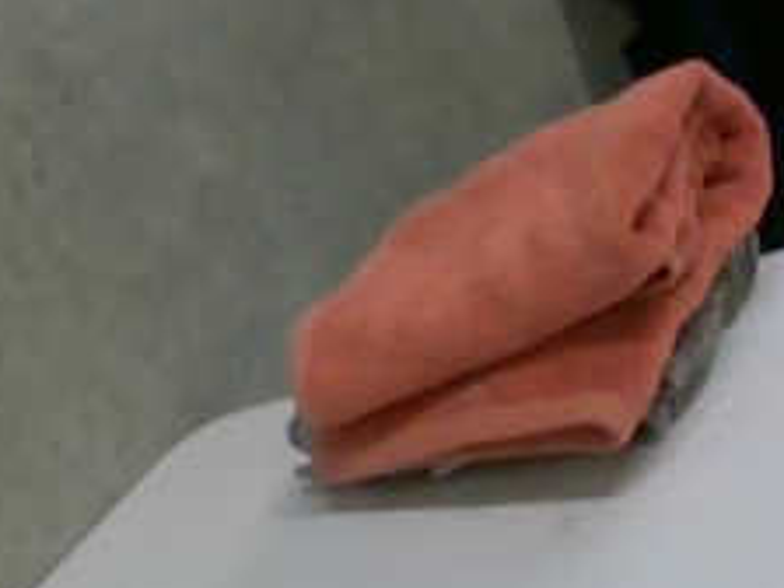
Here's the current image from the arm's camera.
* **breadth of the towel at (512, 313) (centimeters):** 25.1
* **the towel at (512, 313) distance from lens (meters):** 0.599
